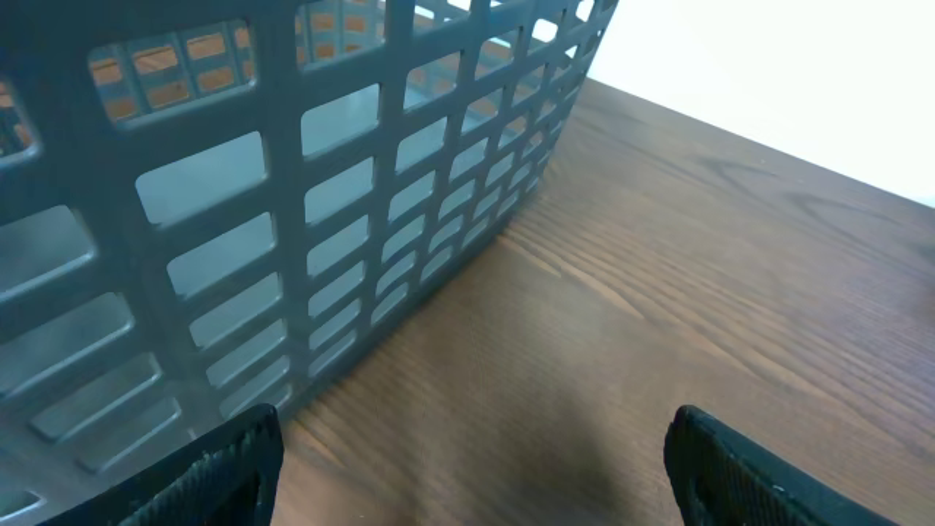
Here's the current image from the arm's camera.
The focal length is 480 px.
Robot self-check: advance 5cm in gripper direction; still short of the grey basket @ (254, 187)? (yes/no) no
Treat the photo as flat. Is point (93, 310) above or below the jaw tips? above
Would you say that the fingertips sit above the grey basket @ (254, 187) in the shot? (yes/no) no
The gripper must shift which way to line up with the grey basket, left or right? left
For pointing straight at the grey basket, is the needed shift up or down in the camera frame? up
